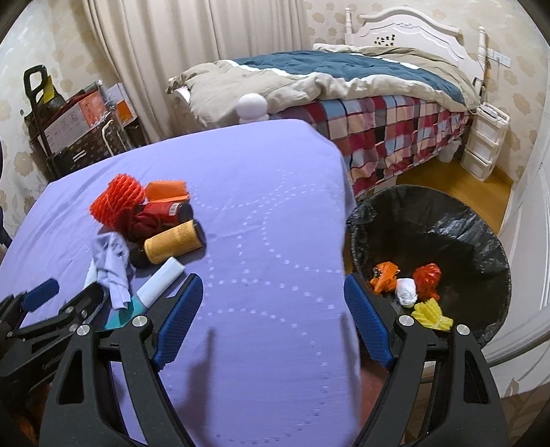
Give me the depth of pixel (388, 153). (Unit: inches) 27.4 in.
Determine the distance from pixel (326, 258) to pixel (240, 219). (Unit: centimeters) 8.4 cm.
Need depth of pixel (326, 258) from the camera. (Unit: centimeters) 15.5 cm.
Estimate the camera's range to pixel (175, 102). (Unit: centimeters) 147.7 cm.
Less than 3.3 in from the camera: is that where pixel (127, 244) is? Nope.
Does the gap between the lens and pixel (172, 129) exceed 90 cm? Yep.
